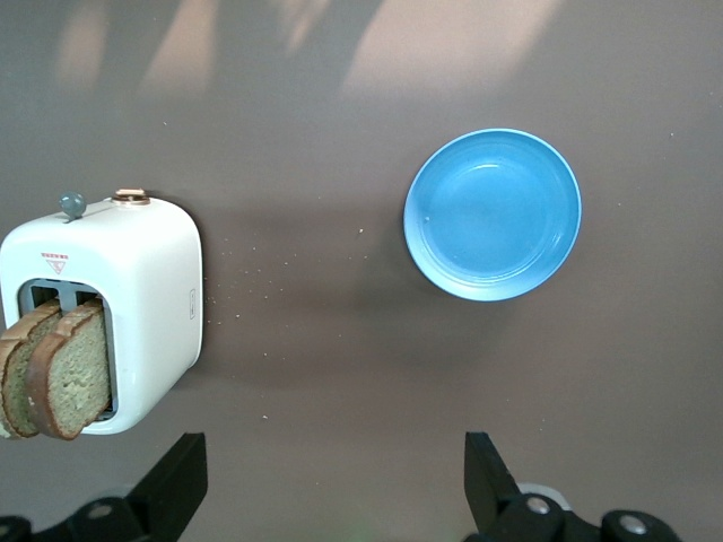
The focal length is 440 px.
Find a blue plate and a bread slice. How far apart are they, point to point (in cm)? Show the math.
Blue plate: at (493, 209), depth: about 51.2 cm
Bread slice: at (66, 377), depth: about 37.2 cm
Offset in the image plane: about 43.8 cm
Depth offset = 51.2 - 37.2 = 14.0 cm
Total distance = sqrt(offset in the image plane^2 + depth offset^2) = sqrt(43.8^2 + 14.0^2) = 46.0 cm
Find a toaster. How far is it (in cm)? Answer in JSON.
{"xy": [129, 251], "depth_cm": 40.1}
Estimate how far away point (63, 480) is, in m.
0.68
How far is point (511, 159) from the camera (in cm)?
49.2
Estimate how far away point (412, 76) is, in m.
0.48
